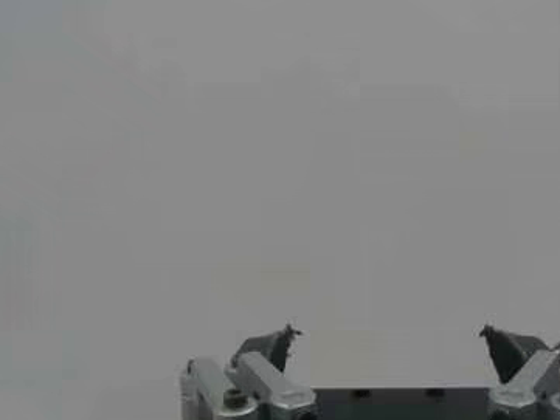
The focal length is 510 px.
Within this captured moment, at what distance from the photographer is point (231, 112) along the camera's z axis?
0.68m

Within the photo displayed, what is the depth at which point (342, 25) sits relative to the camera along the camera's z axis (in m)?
0.68

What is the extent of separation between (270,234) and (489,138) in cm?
31.4

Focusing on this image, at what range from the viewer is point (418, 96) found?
65.8cm

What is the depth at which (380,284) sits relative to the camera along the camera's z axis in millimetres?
652

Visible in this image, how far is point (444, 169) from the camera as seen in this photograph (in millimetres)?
648

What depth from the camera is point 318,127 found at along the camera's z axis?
2.203 feet

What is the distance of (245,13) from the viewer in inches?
27.05

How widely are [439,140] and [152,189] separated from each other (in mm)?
377

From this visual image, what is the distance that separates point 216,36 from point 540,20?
43.1 centimetres

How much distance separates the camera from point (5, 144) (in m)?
0.70

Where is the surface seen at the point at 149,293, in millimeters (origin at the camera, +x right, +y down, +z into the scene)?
(-163, 107, 682)

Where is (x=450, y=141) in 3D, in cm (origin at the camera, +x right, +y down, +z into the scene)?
(22.5, -9.0, 64.9)

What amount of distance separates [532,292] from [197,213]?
44.8cm

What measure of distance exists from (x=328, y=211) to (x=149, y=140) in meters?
0.25

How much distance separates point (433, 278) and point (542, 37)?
1.158 feet

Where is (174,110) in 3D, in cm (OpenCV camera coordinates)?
(-13.2, -12.7, 68.9)

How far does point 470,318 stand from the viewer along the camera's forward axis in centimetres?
63.4
